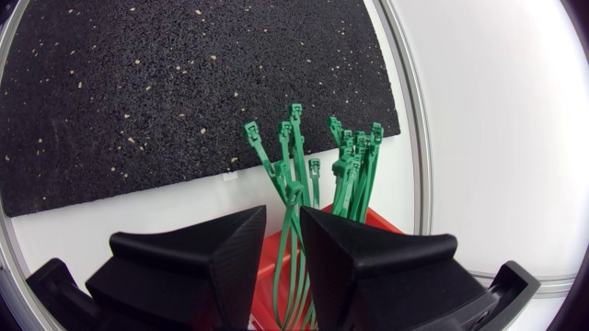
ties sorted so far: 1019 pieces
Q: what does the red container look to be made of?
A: it looks like it's made of plastic.
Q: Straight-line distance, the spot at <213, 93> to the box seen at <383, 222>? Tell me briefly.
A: 19.6 centimetres
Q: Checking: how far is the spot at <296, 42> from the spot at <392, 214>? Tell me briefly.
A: Estimated: 33.7 centimetres.
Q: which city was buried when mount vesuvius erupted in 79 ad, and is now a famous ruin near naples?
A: pompeii
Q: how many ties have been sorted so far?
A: 1019 pieces
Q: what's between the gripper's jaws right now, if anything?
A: some thin green strips with small square heads are between the jaws.
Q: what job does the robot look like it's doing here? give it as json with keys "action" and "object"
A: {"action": "picking up", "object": "green cable ties"}
